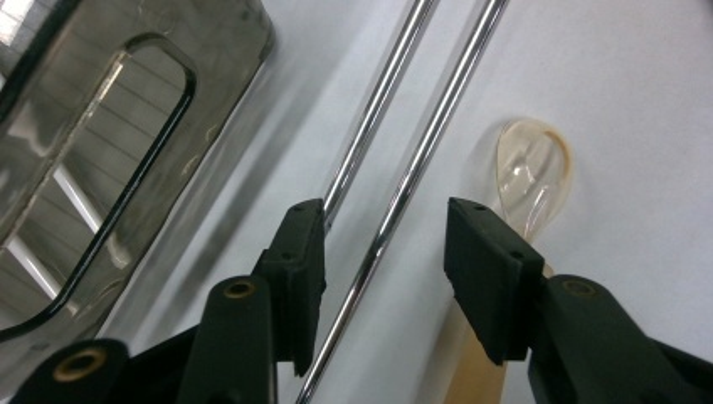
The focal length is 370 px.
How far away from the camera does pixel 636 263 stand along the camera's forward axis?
128mm

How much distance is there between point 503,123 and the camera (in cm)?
13.2

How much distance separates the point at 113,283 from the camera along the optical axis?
124 mm

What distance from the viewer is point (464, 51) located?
0.436ft

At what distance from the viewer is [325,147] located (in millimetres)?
135

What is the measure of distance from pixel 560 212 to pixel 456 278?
0.060 m

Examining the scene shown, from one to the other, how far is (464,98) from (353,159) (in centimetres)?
4.6

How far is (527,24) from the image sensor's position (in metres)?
0.132

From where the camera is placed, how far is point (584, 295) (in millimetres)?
66

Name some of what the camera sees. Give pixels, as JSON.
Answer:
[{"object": "clear plastic spoon", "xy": [528, 174]}]

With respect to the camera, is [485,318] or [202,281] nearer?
[485,318]

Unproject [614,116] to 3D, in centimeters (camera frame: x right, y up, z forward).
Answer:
(9.2, 3.1, 13.0)

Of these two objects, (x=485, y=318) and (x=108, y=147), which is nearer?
(x=485, y=318)

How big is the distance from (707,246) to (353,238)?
123 mm

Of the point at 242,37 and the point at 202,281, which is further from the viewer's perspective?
the point at 202,281

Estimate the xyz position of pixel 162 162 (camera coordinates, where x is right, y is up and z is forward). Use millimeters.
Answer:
(-58, 12, 109)

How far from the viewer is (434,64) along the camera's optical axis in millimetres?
134

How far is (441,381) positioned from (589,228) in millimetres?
76
